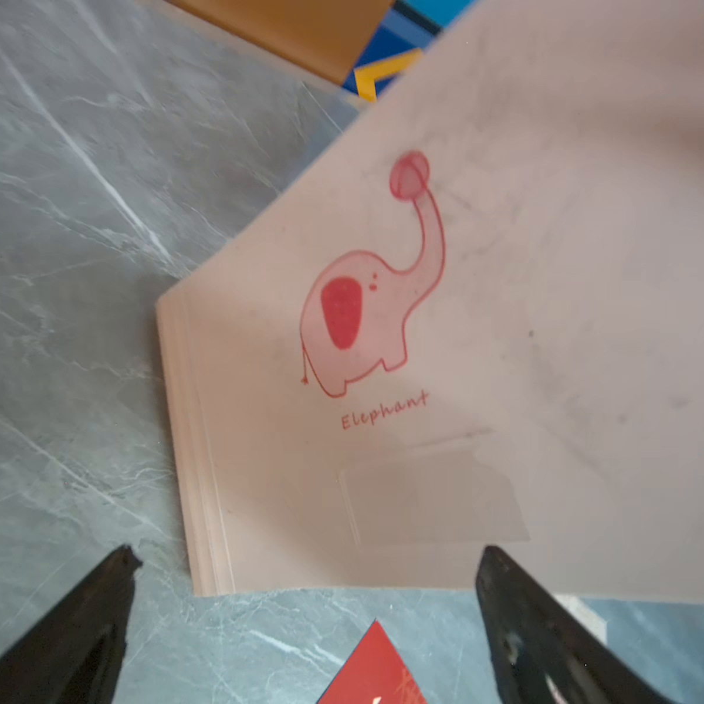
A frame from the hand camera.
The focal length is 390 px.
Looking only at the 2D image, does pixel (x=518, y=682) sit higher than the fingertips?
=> no
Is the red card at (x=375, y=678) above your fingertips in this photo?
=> no
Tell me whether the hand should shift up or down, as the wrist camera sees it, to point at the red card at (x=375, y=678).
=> down
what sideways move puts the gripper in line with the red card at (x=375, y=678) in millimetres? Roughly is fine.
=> 39 right
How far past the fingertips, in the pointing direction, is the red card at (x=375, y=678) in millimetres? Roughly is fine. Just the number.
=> 64
